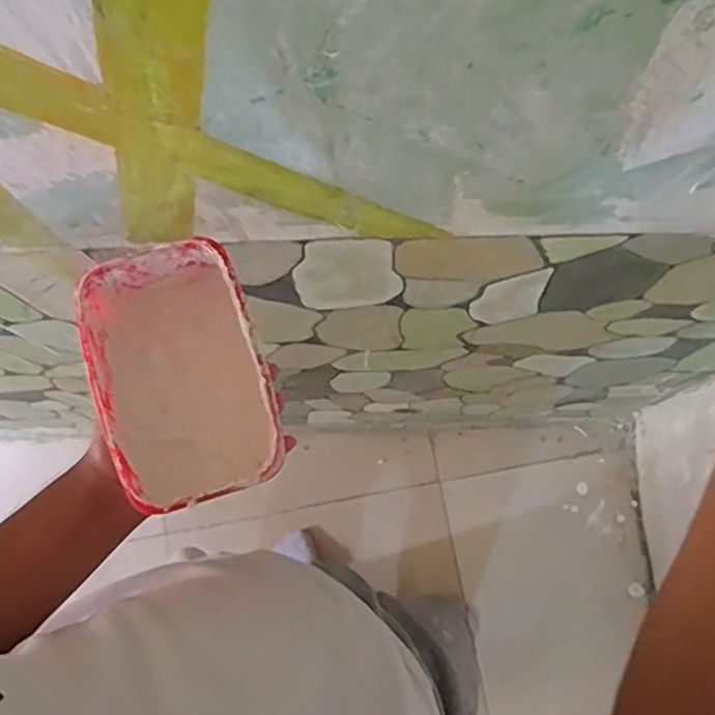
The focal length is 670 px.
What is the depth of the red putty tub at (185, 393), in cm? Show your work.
Endpoints: (139, 252), (221, 496)
Real size ≈ 16.8 cm
Size in the image = √((221 - 139)² + (496 - 252)²) = 257 px
Distance = focal length × real size / size in the image = 670 × 16.8 / 257 = 43.8 cm
